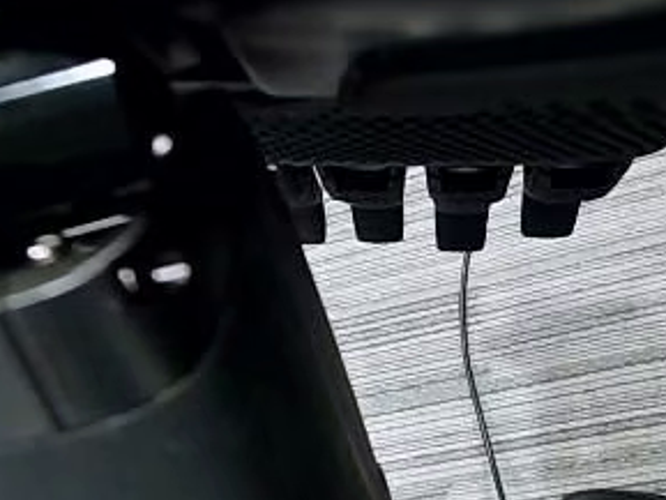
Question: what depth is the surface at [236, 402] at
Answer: Estimated at 2.5 in.

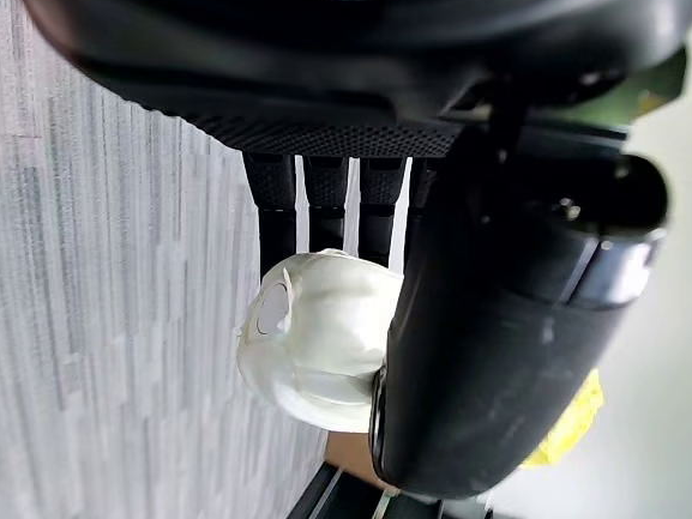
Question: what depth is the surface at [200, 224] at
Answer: Estimated at 42.5 in.

